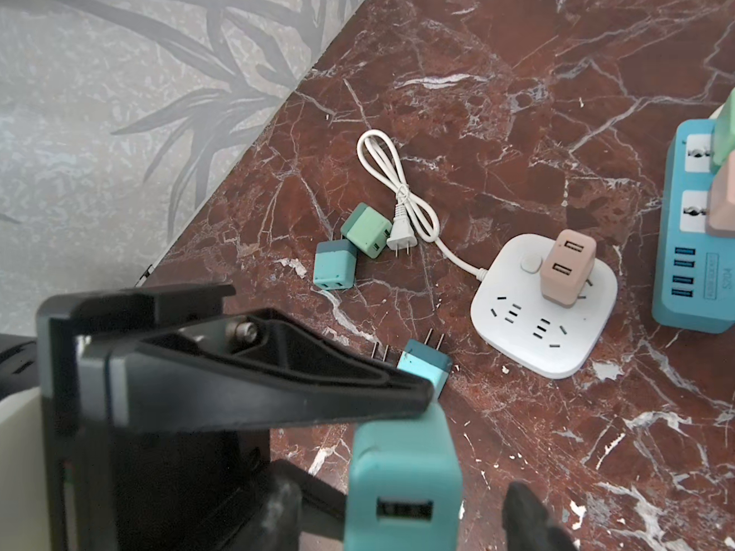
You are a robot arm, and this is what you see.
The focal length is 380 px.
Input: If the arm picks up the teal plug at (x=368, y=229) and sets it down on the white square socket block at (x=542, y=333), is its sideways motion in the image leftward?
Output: no
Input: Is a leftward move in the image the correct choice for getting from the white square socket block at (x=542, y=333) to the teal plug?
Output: yes
